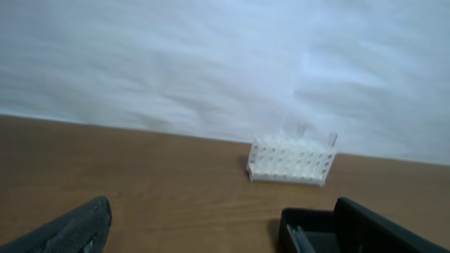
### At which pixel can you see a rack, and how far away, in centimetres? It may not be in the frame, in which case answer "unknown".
(x=291, y=161), 49 cm

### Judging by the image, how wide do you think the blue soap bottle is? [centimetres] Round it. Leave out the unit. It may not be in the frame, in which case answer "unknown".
unknown

